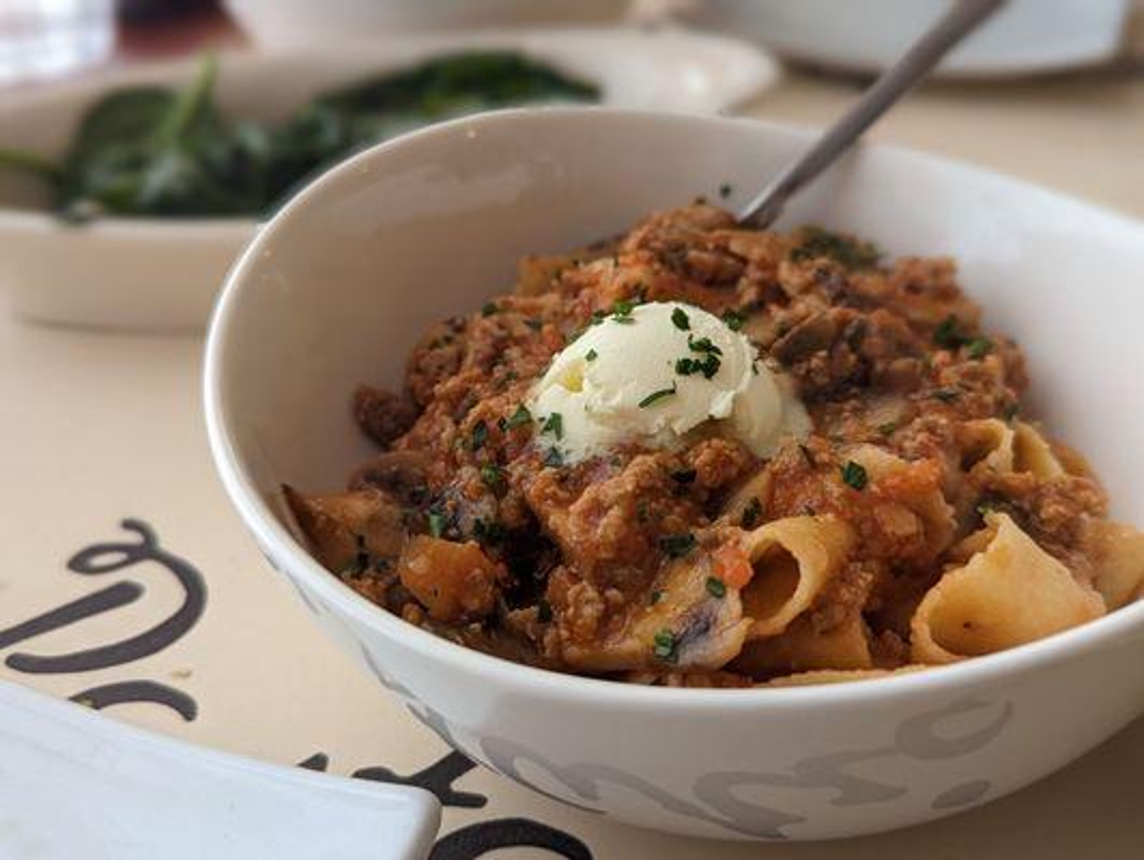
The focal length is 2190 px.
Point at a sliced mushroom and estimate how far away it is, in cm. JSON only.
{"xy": [349, 525], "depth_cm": 39.2}
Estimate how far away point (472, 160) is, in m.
0.459
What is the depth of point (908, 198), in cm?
47.4
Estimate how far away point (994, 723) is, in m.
0.331
